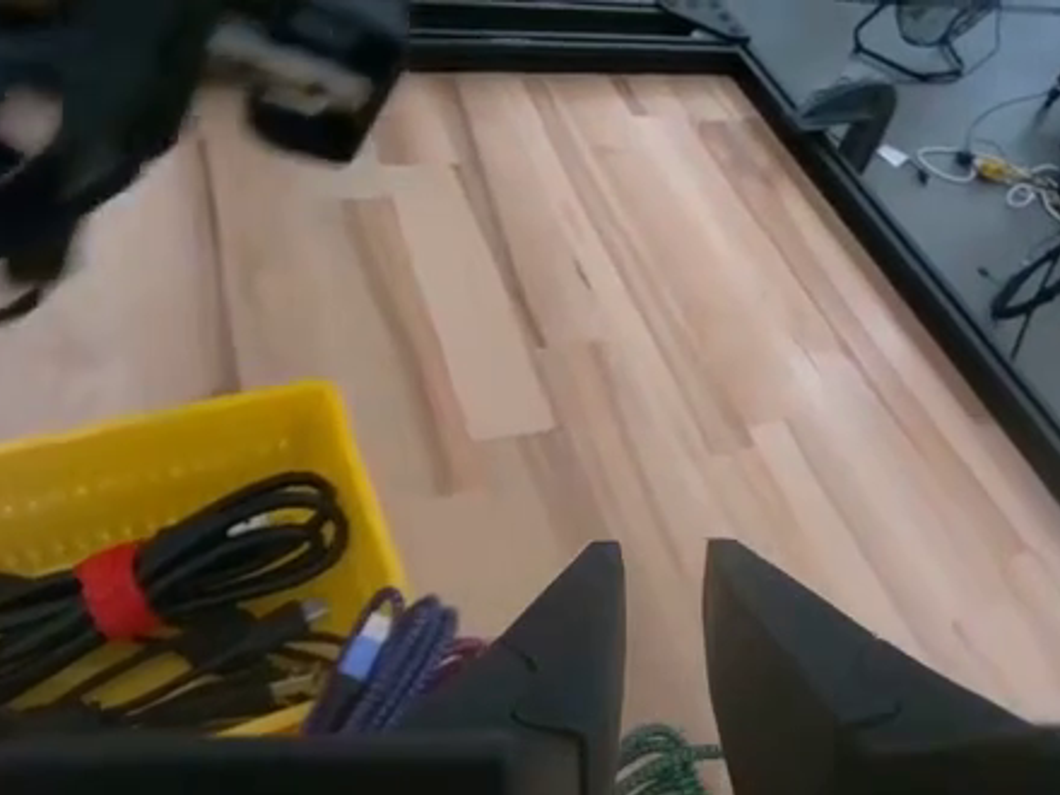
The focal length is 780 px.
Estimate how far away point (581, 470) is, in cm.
36.0
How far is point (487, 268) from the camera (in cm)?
42.6
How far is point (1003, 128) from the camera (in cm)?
266.7
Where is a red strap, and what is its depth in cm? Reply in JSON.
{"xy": [136, 601], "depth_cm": 23.2}
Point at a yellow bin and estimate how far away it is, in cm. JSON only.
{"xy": [97, 492], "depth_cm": 25.5}
